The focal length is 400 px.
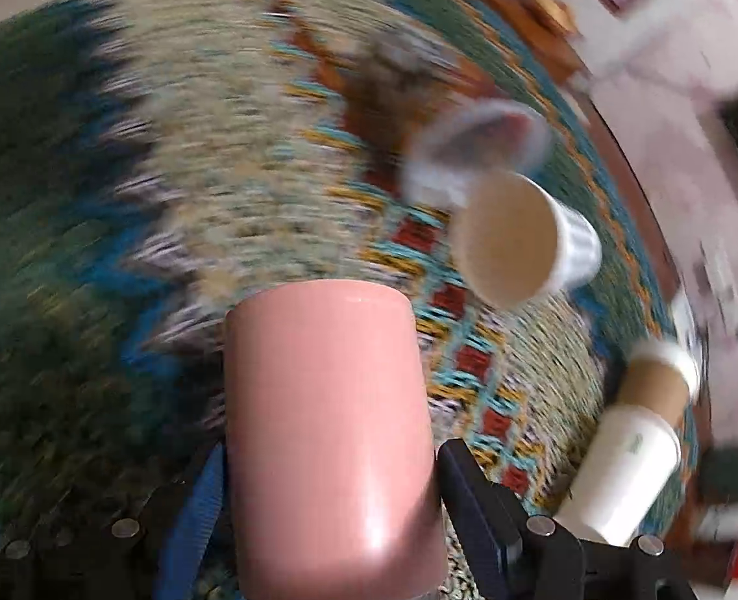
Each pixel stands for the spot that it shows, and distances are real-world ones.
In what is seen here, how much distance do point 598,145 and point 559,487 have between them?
127.6 cm

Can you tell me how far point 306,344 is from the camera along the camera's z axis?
0.10 metres

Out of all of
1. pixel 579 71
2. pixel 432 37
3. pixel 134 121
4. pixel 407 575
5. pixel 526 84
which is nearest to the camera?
pixel 407 575

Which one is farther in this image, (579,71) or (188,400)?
(579,71)

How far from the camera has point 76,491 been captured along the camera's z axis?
0.12m

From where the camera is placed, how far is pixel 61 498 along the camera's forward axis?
0.365 ft

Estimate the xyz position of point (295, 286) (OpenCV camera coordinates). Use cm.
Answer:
(-1.9, -0.4, 10.2)

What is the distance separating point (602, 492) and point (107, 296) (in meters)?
0.28

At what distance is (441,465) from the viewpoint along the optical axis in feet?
0.34

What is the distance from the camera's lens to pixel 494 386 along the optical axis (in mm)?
219

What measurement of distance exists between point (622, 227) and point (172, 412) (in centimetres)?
43.7

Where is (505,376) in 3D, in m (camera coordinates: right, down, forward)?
(0.081, 0.044, 0.225)

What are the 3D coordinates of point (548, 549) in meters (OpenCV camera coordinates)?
(0.038, 0.049, 0.064)

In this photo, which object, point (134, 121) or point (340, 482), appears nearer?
point (340, 482)

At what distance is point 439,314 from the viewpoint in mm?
215

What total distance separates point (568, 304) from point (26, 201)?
0.35m

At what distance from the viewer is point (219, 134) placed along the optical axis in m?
0.19

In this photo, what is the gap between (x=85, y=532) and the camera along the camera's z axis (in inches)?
4.38

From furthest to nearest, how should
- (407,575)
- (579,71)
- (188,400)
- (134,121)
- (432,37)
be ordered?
(579,71), (432,37), (134,121), (188,400), (407,575)

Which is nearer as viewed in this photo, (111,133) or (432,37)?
(111,133)

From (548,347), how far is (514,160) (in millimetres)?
123

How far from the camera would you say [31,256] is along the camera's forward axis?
0.433ft

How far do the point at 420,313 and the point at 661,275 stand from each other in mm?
1288
